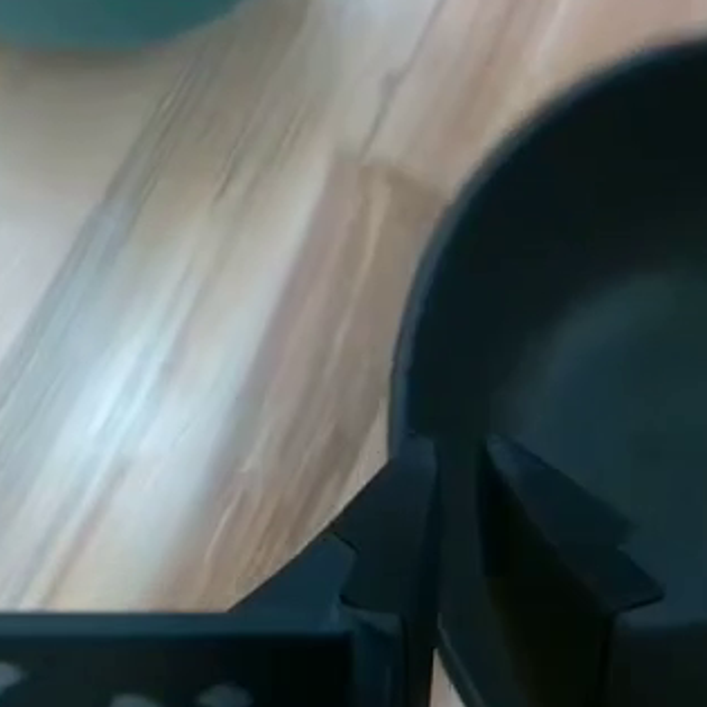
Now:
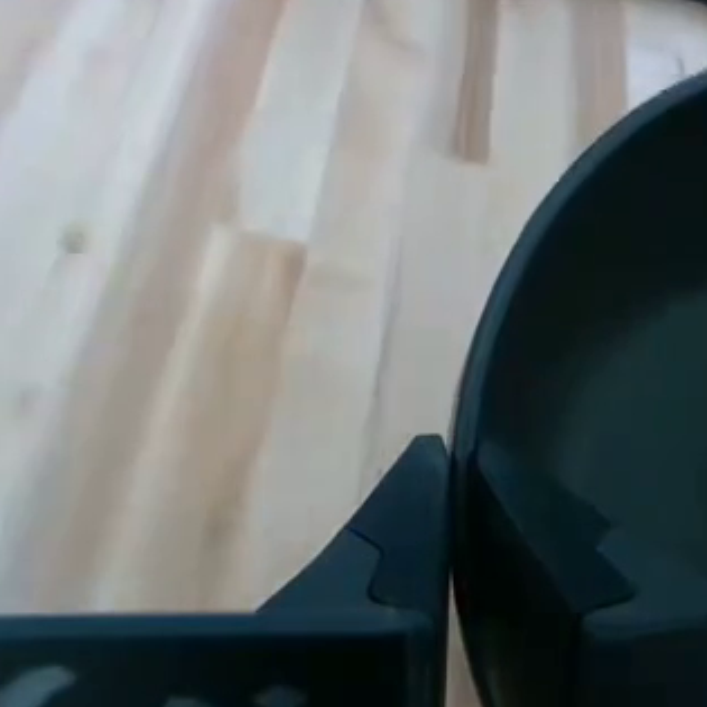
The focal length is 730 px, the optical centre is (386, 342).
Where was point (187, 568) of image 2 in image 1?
out of view
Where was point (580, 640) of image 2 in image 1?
on the gripper
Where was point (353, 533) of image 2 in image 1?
on the gripper
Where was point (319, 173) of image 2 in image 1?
out of view
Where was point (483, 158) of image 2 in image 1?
out of view
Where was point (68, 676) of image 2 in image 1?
on the gripper
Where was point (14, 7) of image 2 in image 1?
out of view
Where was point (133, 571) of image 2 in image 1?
out of view
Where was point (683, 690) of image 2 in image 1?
on the gripper
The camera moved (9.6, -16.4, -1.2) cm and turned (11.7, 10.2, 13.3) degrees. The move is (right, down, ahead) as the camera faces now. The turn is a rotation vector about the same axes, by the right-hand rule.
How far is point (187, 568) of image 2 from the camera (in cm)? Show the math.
Same point in image 1: out of view, so can't triangulate
Estimated depth ≈ 27.4 cm
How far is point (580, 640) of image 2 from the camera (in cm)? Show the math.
Same point in image 1: it moves with the camera, so can't triangulate
Estimated depth ≈ 5.8 cm
